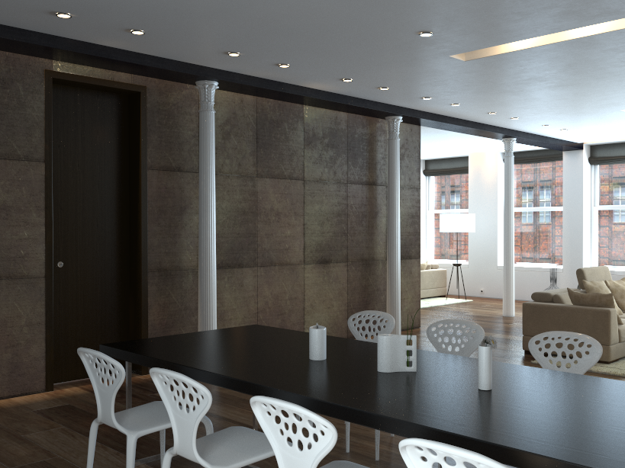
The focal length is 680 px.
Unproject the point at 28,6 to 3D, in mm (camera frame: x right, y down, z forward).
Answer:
(-2004, -1609, 4849)

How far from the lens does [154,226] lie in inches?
264

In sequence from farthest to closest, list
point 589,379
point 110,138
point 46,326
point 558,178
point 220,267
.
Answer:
point 558,178 > point 220,267 > point 110,138 > point 46,326 > point 589,379

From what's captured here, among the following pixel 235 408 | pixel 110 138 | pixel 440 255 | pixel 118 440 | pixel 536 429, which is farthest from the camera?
pixel 440 255

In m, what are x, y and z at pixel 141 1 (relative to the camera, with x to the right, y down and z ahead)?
(-1.18, -1.61, 4.72)

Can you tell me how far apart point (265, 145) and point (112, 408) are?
4.73 meters

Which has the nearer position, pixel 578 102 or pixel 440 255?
pixel 578 102

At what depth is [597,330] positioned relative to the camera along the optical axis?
6972 millimetres

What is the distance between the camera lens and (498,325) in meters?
9.85

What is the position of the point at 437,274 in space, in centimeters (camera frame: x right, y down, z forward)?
(256, 84, 1379)

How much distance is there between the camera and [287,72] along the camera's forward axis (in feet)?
22.4

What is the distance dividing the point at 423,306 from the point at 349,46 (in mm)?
7260

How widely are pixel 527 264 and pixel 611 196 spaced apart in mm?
2137

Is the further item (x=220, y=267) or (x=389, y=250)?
(x=389, y=250)

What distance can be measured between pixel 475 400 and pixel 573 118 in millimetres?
7851

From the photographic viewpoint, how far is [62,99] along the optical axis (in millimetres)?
6298

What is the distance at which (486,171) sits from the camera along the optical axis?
13.9m

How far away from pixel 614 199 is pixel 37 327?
33.9ft

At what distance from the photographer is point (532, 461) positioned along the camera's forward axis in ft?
6.73

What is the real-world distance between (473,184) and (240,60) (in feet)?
28.8

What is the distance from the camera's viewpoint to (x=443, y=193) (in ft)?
49.5

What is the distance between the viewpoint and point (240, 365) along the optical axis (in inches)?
135

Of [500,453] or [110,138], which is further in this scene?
[110,138]
